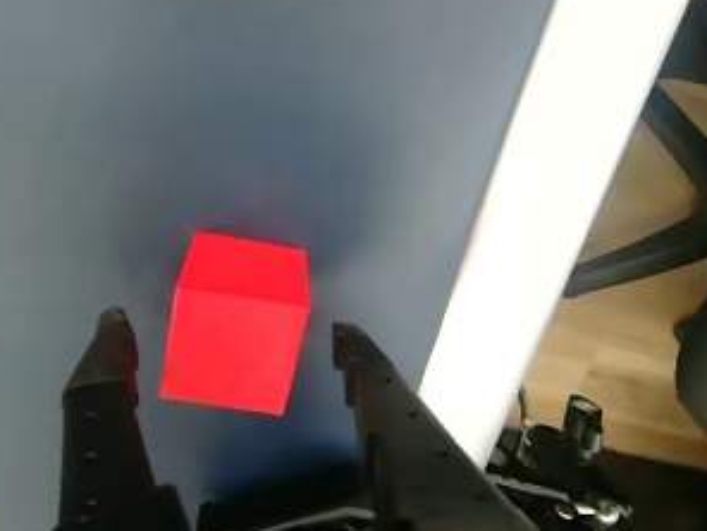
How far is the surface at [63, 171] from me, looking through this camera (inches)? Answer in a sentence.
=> The depth of the surface at [63, 171] is 6.1 in.
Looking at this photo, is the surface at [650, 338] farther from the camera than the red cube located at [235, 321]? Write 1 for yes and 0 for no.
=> 1
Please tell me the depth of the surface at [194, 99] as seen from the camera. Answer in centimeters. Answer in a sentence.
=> Relative to the camera, the surface at [194, 99] sits at a depth of 15.3 cm.
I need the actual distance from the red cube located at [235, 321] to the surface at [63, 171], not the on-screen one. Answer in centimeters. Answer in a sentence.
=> The vector from the red cube located at [235, 321] to the surface at [63, 171] has a length of 6.6 cm.
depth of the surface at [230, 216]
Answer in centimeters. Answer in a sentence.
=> The distance between the lens and the surface at [230, 216] is 16.5 cm.
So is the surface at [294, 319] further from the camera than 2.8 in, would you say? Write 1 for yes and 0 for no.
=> 1
